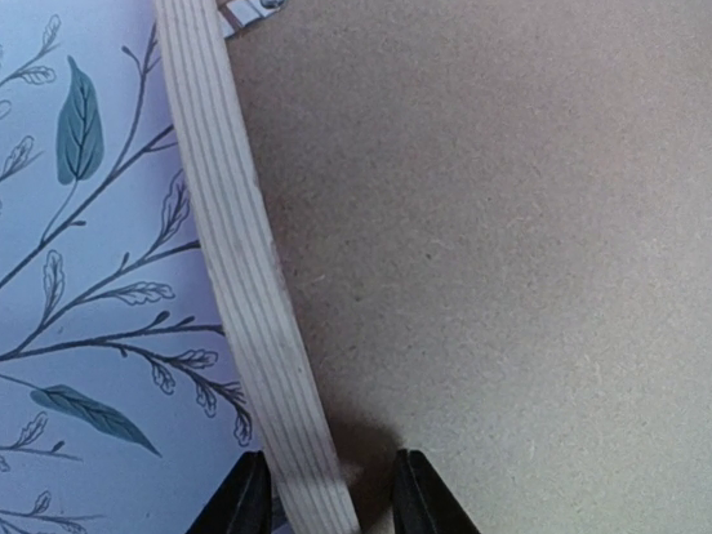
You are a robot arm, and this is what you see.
Input: Does the camera see the surface at (x=658, y=115) from a shorter distance than the surface at (x=355, y=311)? Format: JSON
Output: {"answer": false}
Input: From the camera, how far is the surface at (x=99, y=89)? Measure in centimetres. Roughly is fine. Format: JSON
Output: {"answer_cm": 9}
Input: What is the distance between the camera and the surface at (x=152, y=373)? Measure in centimetres. Roughly is fine. Format: JSON
Output: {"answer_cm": 9}
Input: Does the surface at (x=333, y=286) sit beyond the 22 cm mark from the camera? Format: JSON
Output: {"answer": false}
Input: Taking 20 cm as the threshold, is the surface at (x=391, y=94) beyond it from the camera? Format: JSON
Output: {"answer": false}
Input: Along the viewing direction, how far away is the surface at (x=400, y=22)? Measure in centimetres. Roughly is fine. Format: JSON
Output: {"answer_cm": 10}
